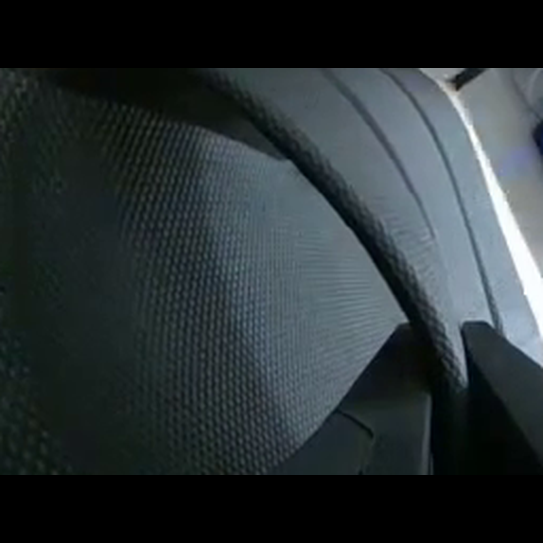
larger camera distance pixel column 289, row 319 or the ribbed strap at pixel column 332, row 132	pixel column 289, row 319
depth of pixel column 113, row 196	145 mm
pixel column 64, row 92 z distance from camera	143 mm
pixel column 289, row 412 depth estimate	147 mm
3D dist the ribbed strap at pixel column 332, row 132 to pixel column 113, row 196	62 mm
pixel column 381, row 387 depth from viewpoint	82 mm
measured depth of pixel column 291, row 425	146 mm
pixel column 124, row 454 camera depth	138 mm
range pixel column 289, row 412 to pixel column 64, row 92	79 mm
